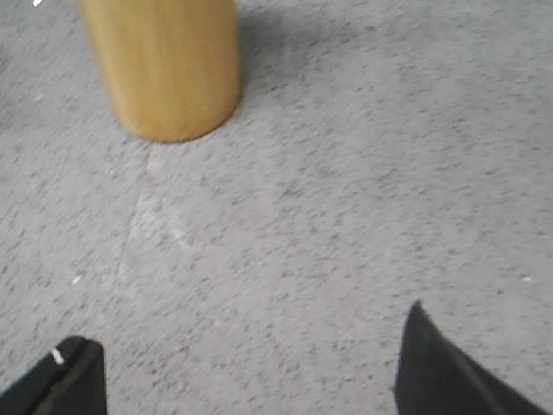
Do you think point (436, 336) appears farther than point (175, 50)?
No

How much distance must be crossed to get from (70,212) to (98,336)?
0.250ft

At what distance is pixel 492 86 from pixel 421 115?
0.155 ft

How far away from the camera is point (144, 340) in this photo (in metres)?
0.28

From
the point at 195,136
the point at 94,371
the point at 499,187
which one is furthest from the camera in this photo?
the point at 195,136

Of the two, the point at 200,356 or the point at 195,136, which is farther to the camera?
the point at 195,136

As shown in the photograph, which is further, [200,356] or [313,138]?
[313,138]

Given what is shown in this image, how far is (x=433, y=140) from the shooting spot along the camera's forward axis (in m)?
0.34

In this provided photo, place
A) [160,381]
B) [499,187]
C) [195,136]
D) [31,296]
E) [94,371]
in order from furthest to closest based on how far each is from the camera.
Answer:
[195,136], [499,187], [31,296], [160,381], [94,371]

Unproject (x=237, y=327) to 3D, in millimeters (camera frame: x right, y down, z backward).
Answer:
(-18, 57, -286)

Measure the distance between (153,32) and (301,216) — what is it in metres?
0.12

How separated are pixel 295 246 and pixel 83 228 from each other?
0.375ft

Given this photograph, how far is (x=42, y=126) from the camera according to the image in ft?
1.18

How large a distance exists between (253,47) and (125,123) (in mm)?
102

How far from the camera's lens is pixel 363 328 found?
285mm

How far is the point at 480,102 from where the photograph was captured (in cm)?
35.7

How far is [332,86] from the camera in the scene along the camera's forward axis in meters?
0.37

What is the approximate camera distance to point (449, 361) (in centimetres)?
9.8

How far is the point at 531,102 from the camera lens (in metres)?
0.36

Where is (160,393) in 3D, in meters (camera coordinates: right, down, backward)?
(-0.052, 0.084, -0.271)

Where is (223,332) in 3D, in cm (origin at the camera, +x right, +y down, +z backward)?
(-2.5, 5.9, -28.5)

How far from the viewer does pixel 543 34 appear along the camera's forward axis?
1.263ft
